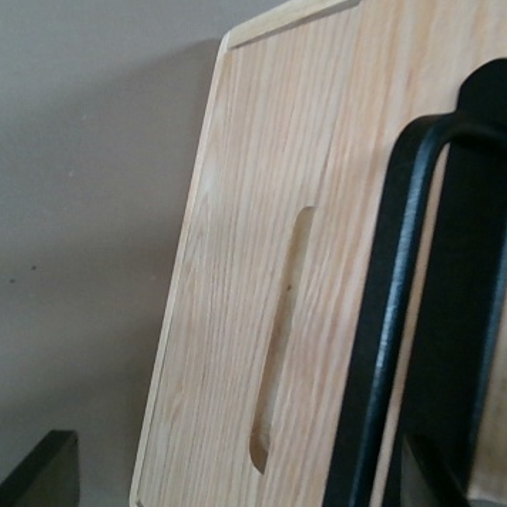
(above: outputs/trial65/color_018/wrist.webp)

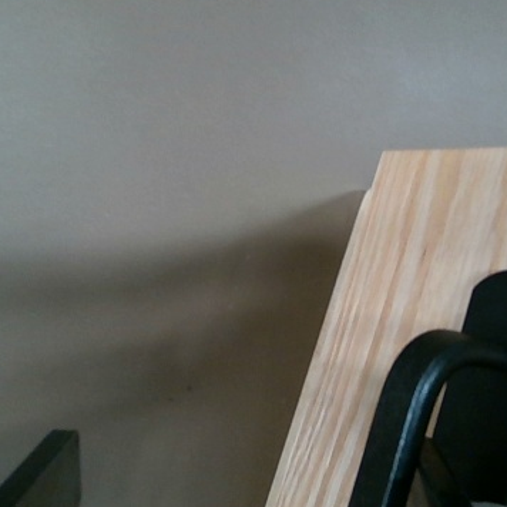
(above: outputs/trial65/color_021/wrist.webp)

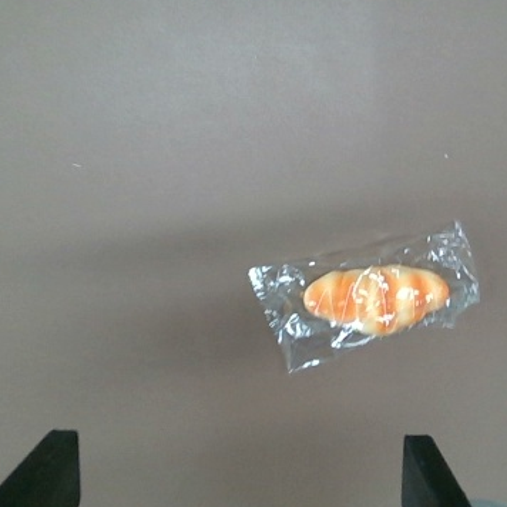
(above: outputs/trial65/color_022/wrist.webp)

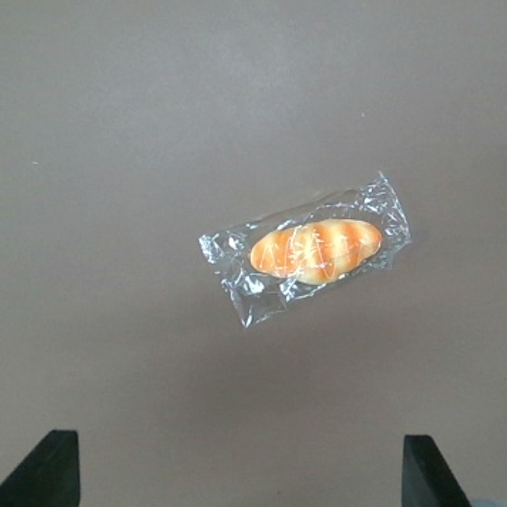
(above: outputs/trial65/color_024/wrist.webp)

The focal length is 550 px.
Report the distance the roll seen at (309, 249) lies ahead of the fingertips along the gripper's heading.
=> 38.3 cm
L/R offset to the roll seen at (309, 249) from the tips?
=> 4.6 cm right
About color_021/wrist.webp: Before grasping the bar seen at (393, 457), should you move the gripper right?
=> yes
